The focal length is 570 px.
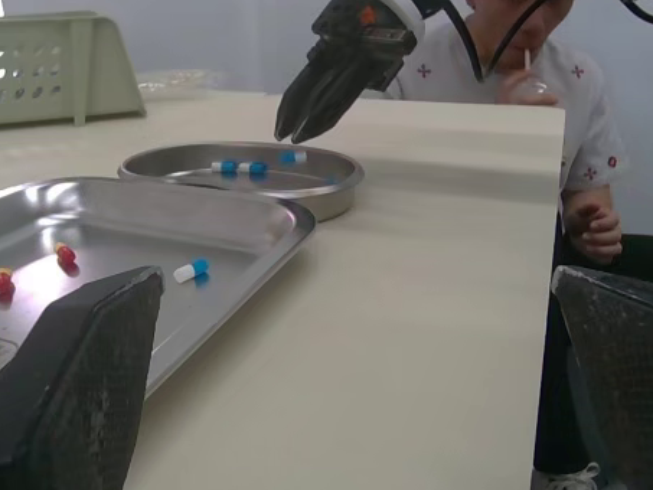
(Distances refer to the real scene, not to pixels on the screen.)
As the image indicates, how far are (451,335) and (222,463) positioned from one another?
0.110 metres

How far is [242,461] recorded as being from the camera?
0.562 feet

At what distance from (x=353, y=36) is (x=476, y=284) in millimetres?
187

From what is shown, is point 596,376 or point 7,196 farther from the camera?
point 7,196

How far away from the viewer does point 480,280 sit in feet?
0.920

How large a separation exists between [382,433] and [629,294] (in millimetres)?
116

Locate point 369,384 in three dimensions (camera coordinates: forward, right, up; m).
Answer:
(0.206, 0.016, -0.050)

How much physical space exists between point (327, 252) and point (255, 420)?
0.446ft

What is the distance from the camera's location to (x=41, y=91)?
1.954 feet

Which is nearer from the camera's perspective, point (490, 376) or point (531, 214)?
point (490, 376)

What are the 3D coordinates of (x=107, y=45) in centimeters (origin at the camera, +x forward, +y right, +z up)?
(60.4, -23.7, 21.7)

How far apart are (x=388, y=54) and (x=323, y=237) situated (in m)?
0.135

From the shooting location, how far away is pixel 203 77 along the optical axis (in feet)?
2.733

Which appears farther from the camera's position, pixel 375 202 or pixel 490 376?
pixel 375 202

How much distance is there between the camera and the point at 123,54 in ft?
2.015

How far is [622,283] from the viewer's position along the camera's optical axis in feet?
0.293

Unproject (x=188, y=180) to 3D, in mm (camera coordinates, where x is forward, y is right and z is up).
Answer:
(438, -107, 50)

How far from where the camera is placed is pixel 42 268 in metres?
0.295

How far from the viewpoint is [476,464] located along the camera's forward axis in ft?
0.563

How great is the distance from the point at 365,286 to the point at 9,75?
501mm

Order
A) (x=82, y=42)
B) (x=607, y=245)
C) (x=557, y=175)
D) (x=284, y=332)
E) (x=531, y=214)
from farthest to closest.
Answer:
1. (x=607, y=245)
2. (x=82, y=42)
3. (x=557, y=175)
4. (x=531, y=214)
5. (x=284, y=332)

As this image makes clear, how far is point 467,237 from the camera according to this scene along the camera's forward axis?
0.331 metres

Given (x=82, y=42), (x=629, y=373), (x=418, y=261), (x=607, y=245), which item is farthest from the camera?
(x=607, y=245)
